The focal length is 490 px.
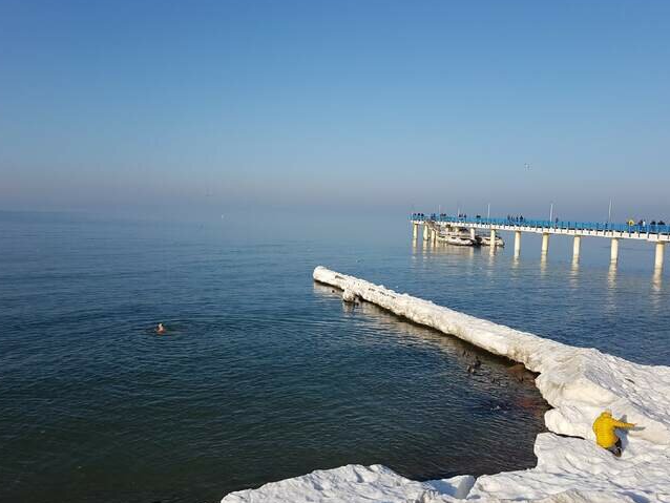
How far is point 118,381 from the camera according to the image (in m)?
26.8

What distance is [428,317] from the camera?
136ft

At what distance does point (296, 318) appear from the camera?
43.3m

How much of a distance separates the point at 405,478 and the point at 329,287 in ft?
147

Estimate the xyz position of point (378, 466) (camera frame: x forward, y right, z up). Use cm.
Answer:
(1680, 149, -737)

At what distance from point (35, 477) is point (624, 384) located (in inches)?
1014

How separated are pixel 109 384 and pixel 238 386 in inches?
268

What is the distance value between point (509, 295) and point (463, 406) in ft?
114

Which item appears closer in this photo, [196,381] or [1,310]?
[196,381]

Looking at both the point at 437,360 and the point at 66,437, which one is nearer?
the point at 66,437

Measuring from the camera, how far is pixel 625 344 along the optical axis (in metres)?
36.0

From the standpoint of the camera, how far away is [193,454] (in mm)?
19258

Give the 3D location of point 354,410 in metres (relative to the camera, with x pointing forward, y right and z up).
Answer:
(23.79, 0.95, -7.70)

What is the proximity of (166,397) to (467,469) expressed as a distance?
14.8m

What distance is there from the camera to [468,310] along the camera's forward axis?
47940mm

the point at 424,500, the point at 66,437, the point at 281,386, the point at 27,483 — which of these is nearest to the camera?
the point at 424,500

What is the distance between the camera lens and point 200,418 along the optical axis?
22437 mm

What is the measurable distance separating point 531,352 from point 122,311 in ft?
110

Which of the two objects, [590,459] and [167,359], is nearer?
[590,459]

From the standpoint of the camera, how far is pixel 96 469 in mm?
18195

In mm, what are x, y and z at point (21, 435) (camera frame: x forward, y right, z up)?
(20708, -13078, -7685)

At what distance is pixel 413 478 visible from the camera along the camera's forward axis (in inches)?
706

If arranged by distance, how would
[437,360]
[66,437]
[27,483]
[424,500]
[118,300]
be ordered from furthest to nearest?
[118,300] > [437,360] > [66,437] > [27,483] > [424,500]
